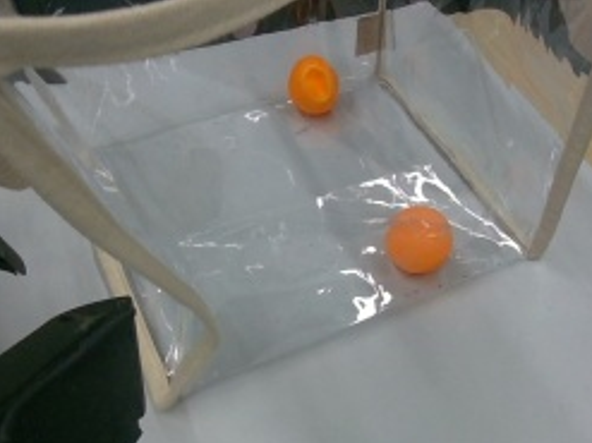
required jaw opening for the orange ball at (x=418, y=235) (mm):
38
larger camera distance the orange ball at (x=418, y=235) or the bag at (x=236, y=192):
bag
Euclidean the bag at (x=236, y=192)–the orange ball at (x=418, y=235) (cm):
12.9
